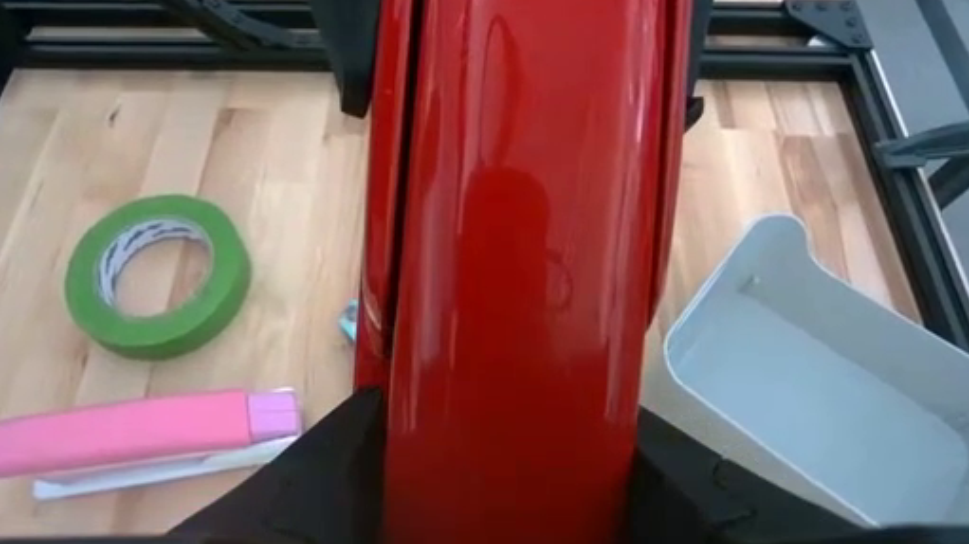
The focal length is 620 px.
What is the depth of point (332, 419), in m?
0.088
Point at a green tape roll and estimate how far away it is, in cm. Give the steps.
Position in the image: (165, 217)
Opposite edges: (74, 320), (240, 237)
Span in pixels = sqrt((240 - 74)**2 + (320 - 237)**2) = 186 px
True span ~ 12.1 cm
Depth = focal length * true span / span in pixels = 620 * 12.1 / 186 = 40.3 cm
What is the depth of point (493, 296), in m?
0.075
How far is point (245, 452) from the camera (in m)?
0.370
